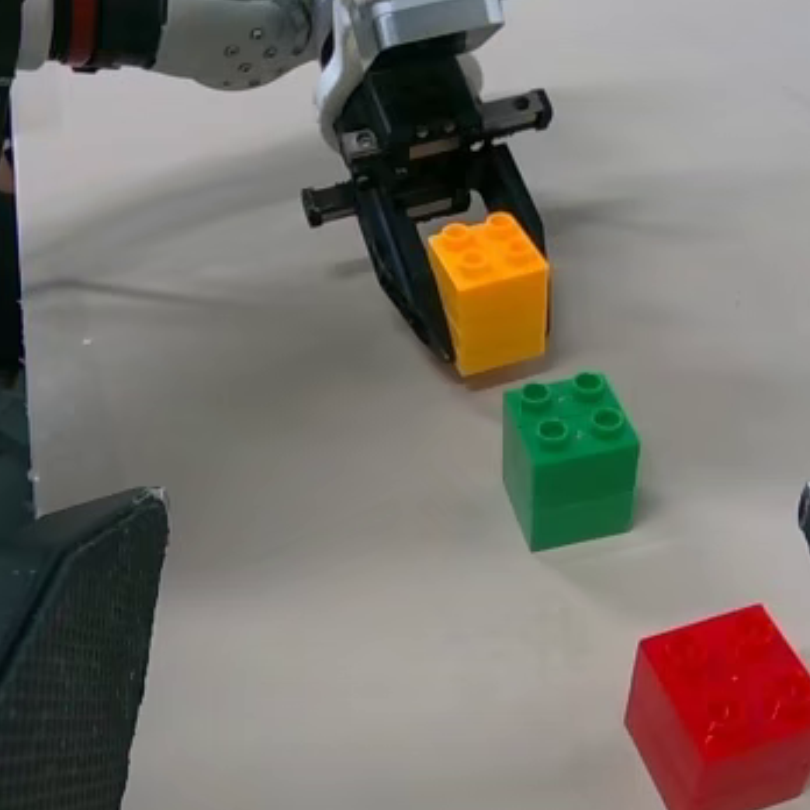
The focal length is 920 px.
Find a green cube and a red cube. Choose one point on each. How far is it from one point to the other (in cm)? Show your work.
Green cube: pixel (573, 445), depth: about 24.5 cm
Red cube: pixel (732, 722), depth: about 18.4 cm
Difference across the image: about 5.8 cm
Depth difference = 24.5 - 18.4 = 6.1 cm
Straight-line distance = sqrt(difference across the image^2 + depth difference^2) = sqrt(5.8^2 + 6.1^2) = 8.4 cm
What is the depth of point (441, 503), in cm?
28.3
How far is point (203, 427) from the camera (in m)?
0.32
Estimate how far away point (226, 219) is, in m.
0.41
